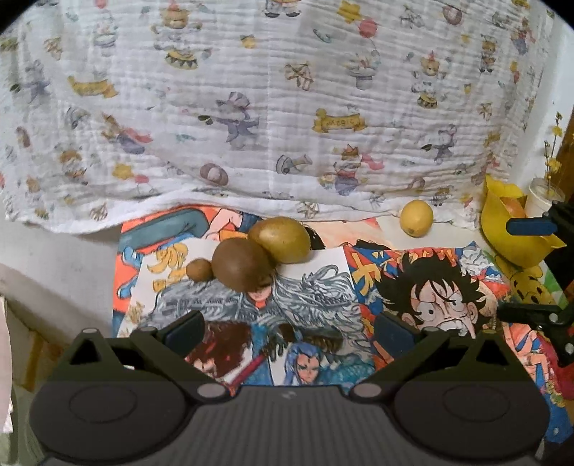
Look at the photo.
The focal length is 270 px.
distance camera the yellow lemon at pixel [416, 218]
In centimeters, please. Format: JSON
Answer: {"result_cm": 37.6}
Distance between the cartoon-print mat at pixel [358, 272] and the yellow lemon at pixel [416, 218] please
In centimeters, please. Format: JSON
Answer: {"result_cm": 14.5}
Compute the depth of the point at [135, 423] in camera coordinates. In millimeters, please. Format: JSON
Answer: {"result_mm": 41}
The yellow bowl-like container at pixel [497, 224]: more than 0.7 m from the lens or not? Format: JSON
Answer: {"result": false}
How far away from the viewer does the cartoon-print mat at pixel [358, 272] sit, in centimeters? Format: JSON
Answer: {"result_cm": 32.1}
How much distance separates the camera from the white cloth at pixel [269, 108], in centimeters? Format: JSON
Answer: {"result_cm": 27.5}
